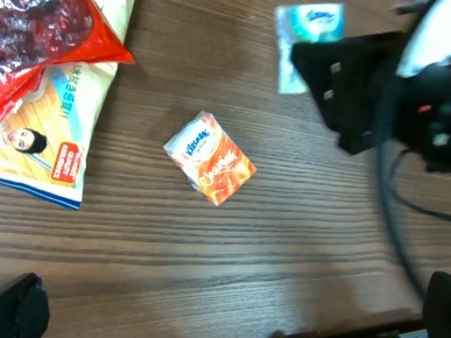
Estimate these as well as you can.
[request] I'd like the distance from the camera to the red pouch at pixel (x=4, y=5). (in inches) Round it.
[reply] 9 in.
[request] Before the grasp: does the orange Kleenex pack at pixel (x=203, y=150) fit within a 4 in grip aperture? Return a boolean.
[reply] True
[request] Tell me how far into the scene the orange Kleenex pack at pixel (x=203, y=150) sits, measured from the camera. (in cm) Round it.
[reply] 33 cm.
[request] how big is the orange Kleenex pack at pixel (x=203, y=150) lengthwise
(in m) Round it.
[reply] 0.07 m.
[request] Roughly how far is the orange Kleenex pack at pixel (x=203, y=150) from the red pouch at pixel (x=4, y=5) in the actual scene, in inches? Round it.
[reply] 7 in.
